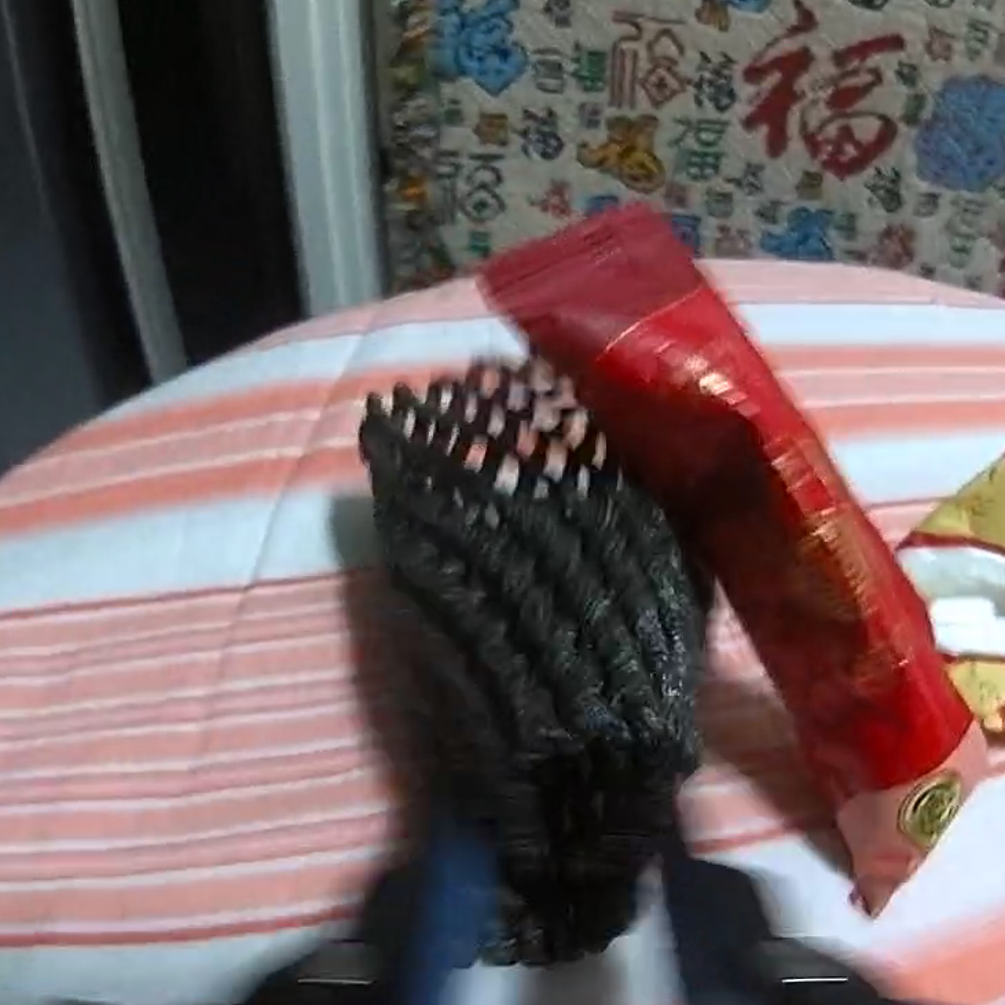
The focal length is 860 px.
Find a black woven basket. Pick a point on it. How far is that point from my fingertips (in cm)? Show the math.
Where the fingertips would meet: pixel (555, 804), depth ≈ 13.1 cm
Black woven basket: pixel (536, 623), depth ≈ 11.9 cm
Forward = object depth - fingertip depth = 11.9 - 13.1 = -1.2 cm
Right of the fingertips ≈ -0.3 cm
Down from the fingertips ≈ -2.9 cm
Distance = √(forward² + right² + down²) = √((-1.2)² + (-0.3)² + (-2.9)²) = 3.2 cm
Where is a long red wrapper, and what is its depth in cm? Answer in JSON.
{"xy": [743, 527], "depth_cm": 13.1}
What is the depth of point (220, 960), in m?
0.127
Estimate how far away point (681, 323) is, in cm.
12.4
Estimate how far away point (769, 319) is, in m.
0.284
